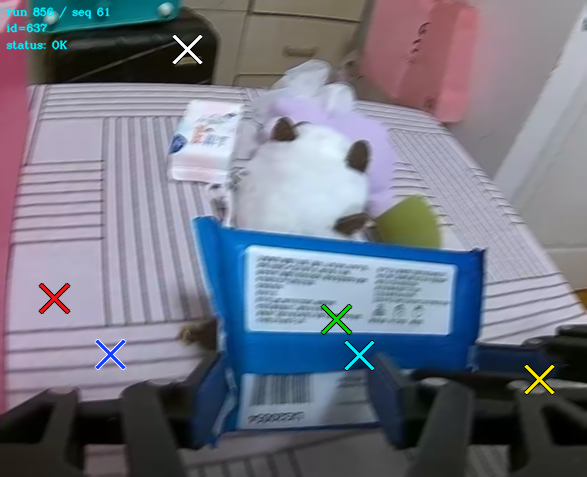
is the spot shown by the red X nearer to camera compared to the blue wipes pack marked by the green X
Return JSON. {"value": false}
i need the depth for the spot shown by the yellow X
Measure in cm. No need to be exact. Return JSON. {"value_cm": 18}
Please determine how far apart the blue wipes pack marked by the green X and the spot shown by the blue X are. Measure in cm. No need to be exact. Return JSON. {"value_cm": 11}
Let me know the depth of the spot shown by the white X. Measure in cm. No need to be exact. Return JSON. {"value_cm": 84}
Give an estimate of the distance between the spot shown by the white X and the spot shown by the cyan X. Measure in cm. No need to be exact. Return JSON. {"value_cm": 83}
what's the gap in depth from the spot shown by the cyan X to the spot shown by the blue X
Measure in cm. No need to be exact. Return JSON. {"value_cm": 3}
